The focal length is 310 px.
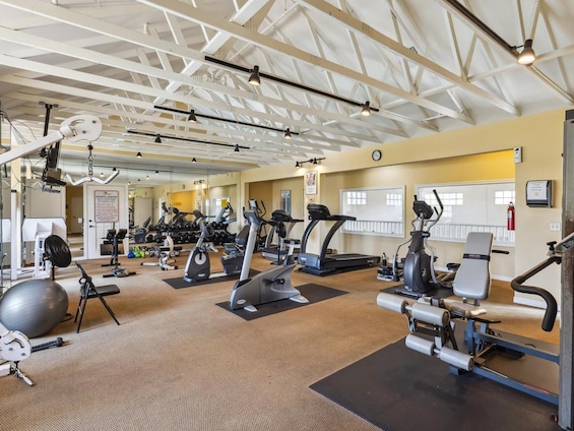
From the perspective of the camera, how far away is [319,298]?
4.80m

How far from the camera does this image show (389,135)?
6864 millimetres

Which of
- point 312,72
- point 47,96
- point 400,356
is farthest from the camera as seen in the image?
point 312,72

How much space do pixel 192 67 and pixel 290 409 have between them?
3795 millimetres

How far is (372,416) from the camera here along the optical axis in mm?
2019

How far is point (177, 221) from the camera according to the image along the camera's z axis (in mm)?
9967

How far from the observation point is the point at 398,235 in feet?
25.2

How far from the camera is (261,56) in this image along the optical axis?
20.5 feet

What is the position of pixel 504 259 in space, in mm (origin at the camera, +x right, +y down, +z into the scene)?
(4428, 902, 6097)

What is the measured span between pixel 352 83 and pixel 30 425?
20.1 feet

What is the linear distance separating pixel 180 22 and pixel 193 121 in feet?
4.84

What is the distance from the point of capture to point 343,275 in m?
6.46

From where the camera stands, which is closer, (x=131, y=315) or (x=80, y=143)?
(x=131, y=315)

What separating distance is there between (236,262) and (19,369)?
4030 millimetres

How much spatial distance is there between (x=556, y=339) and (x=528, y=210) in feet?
7.17

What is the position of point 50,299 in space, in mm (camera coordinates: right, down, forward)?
(-2550, 909, 3381)

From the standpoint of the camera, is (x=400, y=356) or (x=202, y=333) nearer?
(x=400, y=356)

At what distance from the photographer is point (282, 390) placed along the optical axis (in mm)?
2342

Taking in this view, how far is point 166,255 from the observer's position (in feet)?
24.7

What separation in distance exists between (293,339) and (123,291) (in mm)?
3543

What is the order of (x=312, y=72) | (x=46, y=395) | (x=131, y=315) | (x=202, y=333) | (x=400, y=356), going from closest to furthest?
(x=46, y=395), (x=400, y=356), (x=202, y=333), (x=131, y=315), (x=312, y=72)

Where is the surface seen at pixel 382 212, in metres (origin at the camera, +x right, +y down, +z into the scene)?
(2.56, -0.06, 8.12)

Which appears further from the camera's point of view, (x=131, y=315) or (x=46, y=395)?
(x=131, y=315)
